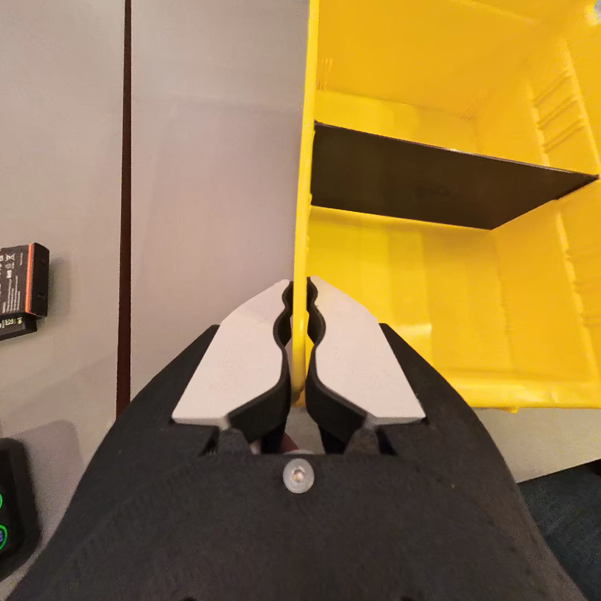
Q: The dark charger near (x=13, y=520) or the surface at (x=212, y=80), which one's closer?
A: The dark charger near (x=13, y=520)
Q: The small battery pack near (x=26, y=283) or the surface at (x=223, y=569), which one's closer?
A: The surface at (x=223, y=569)
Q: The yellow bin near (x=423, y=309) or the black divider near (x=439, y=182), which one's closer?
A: The black divider
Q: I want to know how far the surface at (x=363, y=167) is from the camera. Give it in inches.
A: Roughly 6.5 in
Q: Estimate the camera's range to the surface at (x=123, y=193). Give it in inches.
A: Roughly 9.1 in
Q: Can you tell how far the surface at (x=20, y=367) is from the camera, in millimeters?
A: Roughly 183 mm
